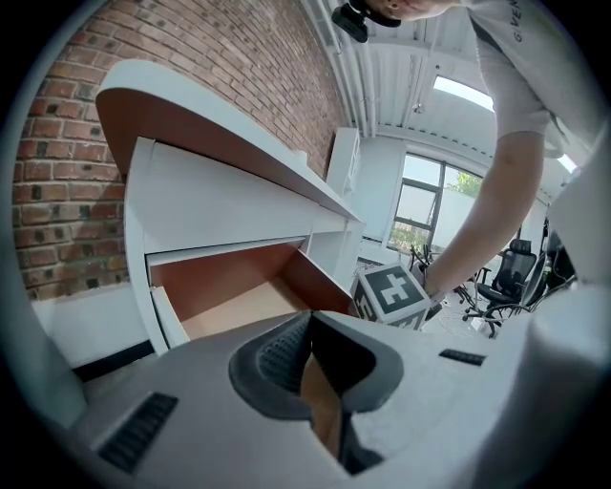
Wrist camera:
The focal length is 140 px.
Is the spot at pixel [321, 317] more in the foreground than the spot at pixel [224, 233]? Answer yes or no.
Yes.

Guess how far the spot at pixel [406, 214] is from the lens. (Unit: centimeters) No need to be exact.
It's roughly 270 cm from the lens.

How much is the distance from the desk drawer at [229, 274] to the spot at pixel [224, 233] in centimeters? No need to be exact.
Estimated: 8 cm.

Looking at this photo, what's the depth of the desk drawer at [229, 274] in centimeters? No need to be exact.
Roughly 18 cm from the viewpoint.

